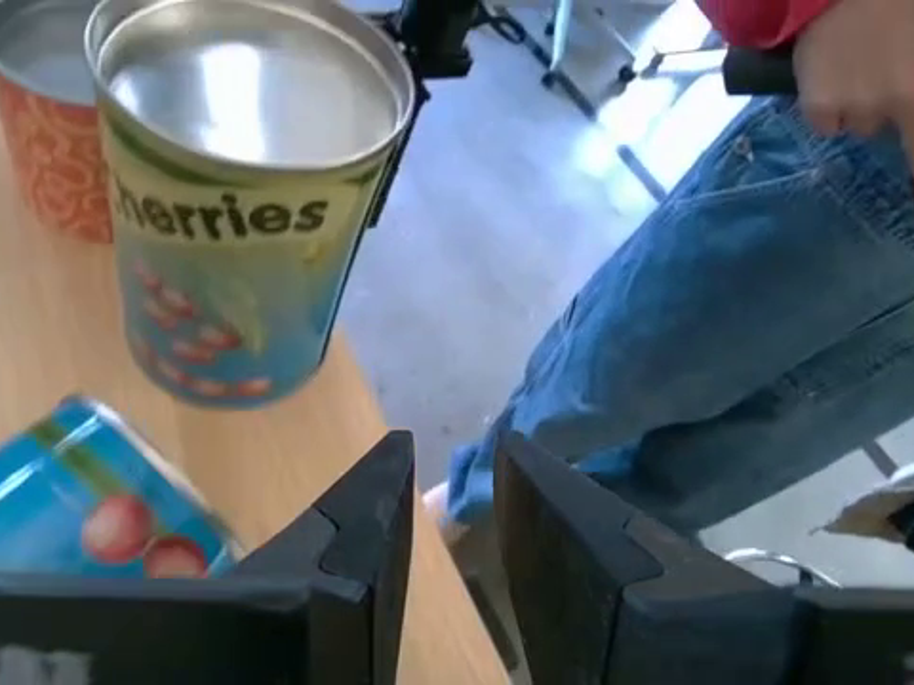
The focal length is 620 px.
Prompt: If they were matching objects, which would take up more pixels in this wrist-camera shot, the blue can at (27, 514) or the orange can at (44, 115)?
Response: the blue can

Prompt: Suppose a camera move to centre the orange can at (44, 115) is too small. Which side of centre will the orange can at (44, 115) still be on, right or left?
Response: left

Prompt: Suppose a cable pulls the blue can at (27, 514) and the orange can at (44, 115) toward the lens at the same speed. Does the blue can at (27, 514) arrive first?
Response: yes

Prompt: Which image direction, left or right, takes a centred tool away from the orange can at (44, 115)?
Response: right

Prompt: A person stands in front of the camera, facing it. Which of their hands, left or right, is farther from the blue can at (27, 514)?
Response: left

